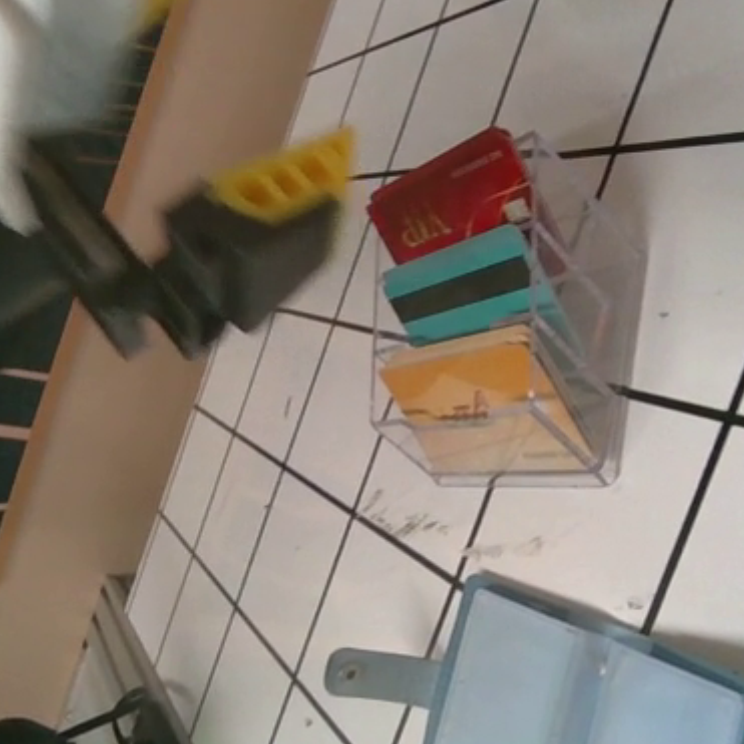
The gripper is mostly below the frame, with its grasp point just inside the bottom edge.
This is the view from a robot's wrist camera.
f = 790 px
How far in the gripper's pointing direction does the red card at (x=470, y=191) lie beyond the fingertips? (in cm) 24.8 cm.
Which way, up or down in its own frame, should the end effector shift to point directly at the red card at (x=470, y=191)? Up.
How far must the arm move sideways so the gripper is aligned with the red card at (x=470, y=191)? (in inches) Right: 1.5 in.
